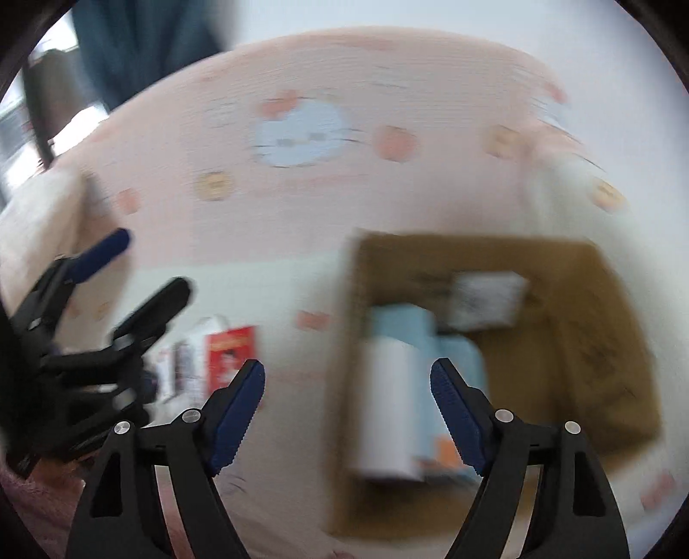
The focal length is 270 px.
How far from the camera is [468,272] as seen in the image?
0.29 m

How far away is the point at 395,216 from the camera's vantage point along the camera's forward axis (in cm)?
52.3

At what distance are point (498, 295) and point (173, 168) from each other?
0.61 metres

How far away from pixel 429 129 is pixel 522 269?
12.70 inches

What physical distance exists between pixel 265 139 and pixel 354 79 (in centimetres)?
20.2

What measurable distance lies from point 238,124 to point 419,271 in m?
0.43

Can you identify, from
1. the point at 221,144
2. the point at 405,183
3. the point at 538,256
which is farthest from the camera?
the point at 405,183

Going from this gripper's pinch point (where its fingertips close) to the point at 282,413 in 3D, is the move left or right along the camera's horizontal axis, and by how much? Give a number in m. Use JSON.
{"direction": "left", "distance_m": 0.097}

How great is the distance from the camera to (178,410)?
1.177 ft

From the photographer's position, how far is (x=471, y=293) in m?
0.31

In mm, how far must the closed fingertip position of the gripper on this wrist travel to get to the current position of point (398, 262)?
173

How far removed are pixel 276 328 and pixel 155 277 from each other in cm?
37.8

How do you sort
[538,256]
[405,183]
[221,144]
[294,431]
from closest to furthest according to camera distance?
[538,256] → [294,431] → [221,144] → [405,183]

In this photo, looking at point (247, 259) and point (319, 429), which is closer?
point (319, 429)

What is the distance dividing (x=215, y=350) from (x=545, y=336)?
56.6 centimetres

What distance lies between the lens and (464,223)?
53.6 cm

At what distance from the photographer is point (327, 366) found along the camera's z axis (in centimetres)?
40.5

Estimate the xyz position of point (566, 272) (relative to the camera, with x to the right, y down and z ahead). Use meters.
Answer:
(0.309, -0.024, 0.276)

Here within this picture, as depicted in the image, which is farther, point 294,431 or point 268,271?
point 268,271

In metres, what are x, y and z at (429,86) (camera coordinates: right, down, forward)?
(0.157, -0.380, 0.368)

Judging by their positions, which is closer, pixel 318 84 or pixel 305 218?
pixel 318 84

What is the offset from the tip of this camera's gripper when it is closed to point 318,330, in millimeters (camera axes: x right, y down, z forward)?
(-48, 34, 315)

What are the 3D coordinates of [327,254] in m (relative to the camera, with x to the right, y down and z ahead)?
(-0.038, -0.073, 0.546)

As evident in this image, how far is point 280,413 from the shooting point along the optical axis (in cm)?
36.0

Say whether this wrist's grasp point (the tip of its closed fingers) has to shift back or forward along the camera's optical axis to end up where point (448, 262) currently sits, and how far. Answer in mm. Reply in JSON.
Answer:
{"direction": "forward", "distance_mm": 150}

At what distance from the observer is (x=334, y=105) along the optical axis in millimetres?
397

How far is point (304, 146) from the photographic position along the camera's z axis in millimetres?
452
